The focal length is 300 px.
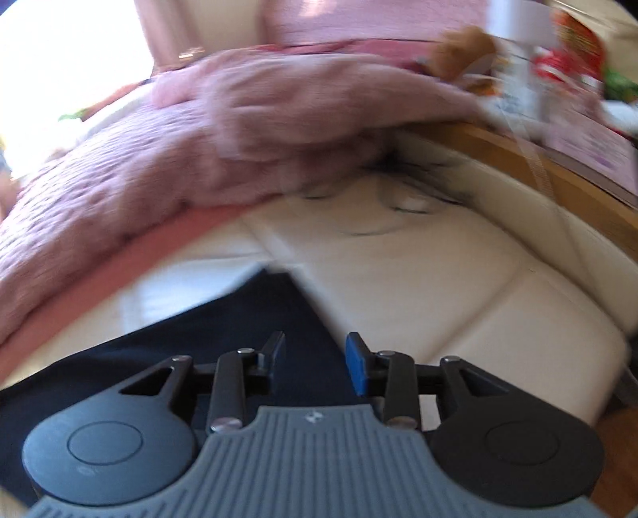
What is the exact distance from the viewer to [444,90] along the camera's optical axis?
0.285 metres

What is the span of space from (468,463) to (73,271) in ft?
1.846

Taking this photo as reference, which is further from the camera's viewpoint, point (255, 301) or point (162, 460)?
point (255, 301)

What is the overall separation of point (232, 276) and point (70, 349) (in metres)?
0.276

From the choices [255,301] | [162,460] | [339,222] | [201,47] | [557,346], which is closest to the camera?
[162,460]

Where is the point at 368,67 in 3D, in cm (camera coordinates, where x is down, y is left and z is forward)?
(-23.5, -6.1, 28.9)

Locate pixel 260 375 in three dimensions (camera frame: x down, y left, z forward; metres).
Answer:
(0.034, 0.018, 0.092)

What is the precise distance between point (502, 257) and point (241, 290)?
0.279 meters

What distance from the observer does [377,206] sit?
36.6cm

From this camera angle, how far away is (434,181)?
37.7 cm

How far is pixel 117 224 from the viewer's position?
40.1cm

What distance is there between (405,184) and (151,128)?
996 millimetres

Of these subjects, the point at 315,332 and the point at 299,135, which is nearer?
the point at 315,332

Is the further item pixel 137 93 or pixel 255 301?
pixel 137 93

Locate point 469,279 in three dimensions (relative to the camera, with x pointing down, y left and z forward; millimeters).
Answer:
(10, -149, 266)

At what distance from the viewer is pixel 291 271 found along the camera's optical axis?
317 millimetres

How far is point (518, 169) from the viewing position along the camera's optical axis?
0.253m

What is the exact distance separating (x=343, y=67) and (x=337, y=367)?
32.9cm

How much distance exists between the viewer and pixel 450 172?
345 mm

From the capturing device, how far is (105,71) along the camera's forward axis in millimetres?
1526

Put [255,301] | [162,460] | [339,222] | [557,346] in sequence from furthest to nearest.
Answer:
[339,222], [255,301], [557,346], [162,460]

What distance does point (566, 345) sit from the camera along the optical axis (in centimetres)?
19.1

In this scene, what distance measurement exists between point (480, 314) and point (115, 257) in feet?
1.697
